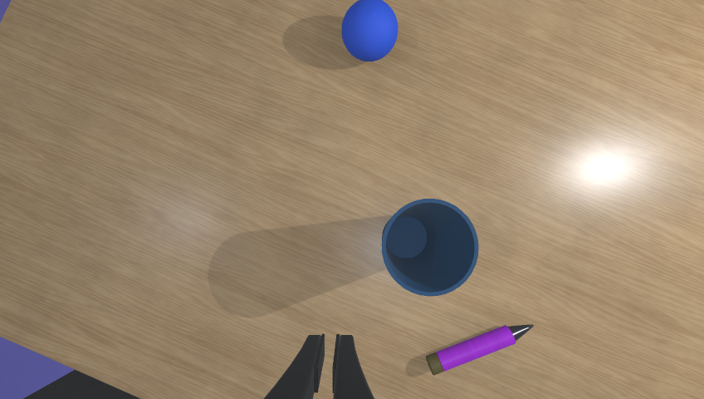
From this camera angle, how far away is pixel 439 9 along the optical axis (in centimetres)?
34.9

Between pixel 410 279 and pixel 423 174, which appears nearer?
pixel 410 279

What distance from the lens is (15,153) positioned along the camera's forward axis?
1.115 ft

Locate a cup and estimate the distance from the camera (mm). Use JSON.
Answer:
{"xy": [430, 247], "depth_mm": 318}

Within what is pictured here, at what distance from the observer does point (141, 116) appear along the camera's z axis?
0.342 meters

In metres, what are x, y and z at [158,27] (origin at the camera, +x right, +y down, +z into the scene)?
(-0.211, -0.189, 0.347)

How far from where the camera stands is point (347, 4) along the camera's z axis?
0.349 meters

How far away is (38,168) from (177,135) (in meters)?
0.151

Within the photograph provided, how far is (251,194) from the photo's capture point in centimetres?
33.9

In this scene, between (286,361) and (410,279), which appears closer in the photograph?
(410,279)

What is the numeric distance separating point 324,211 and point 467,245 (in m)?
0.154

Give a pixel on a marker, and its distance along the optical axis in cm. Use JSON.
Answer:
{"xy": [475, 347], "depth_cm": 31.5}

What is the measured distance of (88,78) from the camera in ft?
1.129

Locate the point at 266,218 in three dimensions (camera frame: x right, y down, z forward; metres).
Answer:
(-0.091, 0.020, 0.338)

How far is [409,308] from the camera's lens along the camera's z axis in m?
0.334

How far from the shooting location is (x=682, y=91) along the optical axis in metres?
0.346

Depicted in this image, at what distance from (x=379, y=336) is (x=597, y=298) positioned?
0.765 ft

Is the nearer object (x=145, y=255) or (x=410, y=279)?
(x=410, y=279)

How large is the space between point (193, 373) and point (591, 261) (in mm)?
434

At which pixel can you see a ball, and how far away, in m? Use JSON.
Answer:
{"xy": [369, 30], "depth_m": 0.293}
